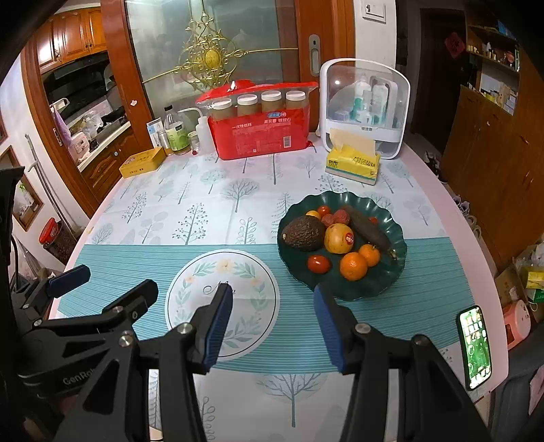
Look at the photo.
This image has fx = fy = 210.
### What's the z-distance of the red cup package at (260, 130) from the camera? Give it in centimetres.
About 52.5 centimetres from the camera.

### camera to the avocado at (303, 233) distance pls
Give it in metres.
About 0.326 metres from the camera.

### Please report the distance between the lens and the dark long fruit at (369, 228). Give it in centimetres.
32.2 centimetres from the camera.

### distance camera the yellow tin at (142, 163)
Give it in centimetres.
The camera is 61.0 centimetres from the yellow tin at (142, 163).

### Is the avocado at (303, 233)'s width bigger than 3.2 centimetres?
Yes.

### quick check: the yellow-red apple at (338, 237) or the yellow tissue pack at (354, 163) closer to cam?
The yellow-red apple is the nearer one.

